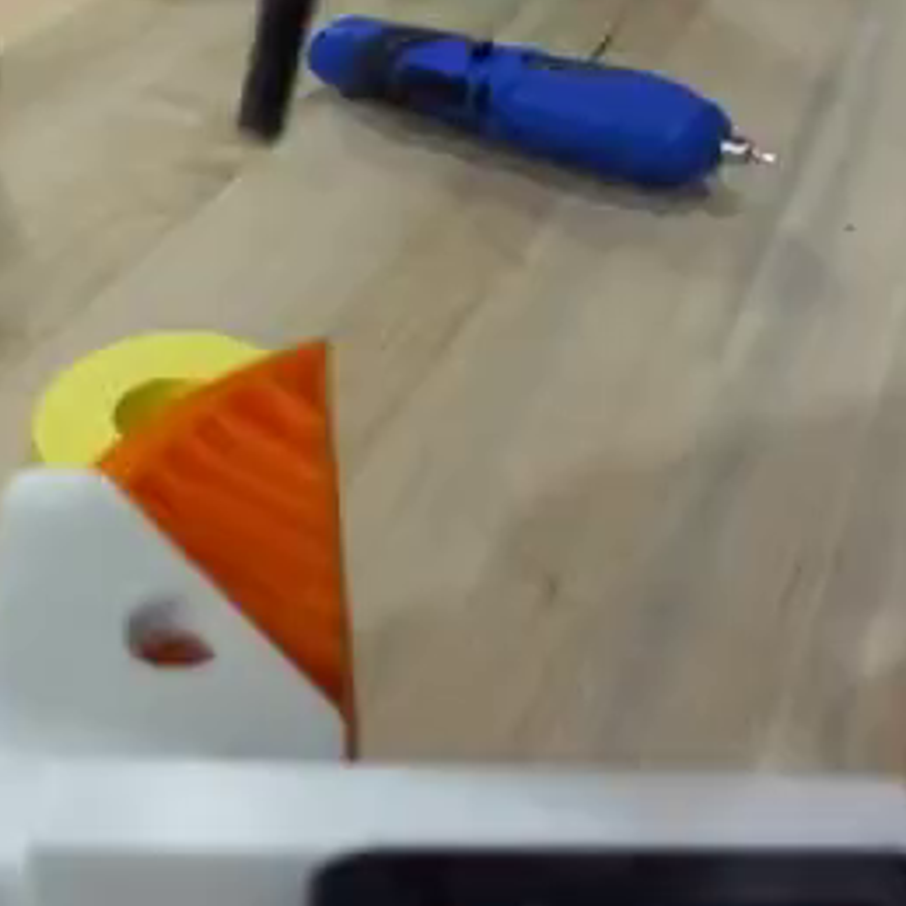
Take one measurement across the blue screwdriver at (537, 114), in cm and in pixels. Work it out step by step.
Real size ≈ 4.4 cm
Edge pixels: (530, 152), (550, 56)
Size in pixels = √((550 - 530)² + (152 - 56)²) = 98 px
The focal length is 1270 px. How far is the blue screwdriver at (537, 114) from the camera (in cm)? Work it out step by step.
Distance from the camera = focal length · real size / size in pixels = 1270 · 4.4 / 98 = 57.0 cm
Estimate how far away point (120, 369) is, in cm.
43.9
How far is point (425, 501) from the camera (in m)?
0.407
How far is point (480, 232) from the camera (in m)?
0.537
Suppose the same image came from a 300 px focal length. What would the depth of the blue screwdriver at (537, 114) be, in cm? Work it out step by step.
Distance from the camera = focal length · real size / size in pixels = 300 · 4.4 / 98 = 13.5 cm
